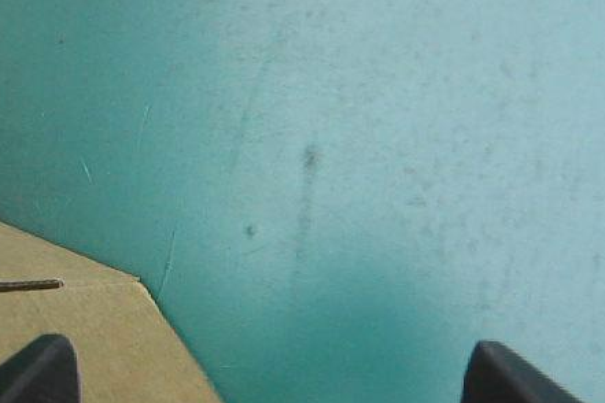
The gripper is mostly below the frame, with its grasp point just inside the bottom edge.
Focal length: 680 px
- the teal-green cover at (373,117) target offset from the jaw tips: Right by 43 millimetres, up by 12 millimetres and forward by 162 millimetres
